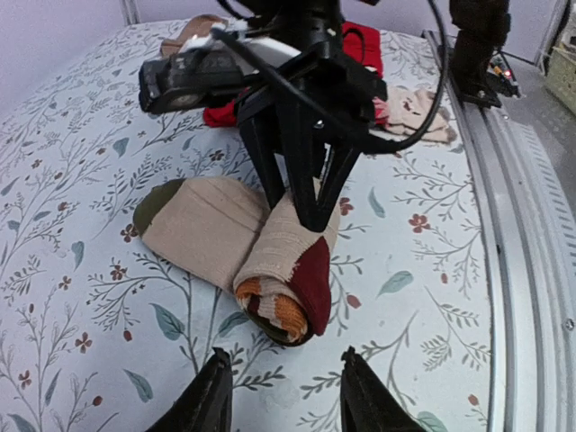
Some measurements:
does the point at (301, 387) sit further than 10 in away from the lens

No

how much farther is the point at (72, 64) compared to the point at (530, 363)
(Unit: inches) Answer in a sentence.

Seen from the camera, the point at (72, 64) lies further off than the point at (530, 363) by about 13.3 in.

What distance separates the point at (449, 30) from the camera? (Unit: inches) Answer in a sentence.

In camera coordinates, the point at (449, 30) has a depth of 20.2 in.

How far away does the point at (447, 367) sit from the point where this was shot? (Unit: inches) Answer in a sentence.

The photo places the point at (447, 367) at a depth of 6.1 in.

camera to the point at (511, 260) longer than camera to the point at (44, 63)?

No

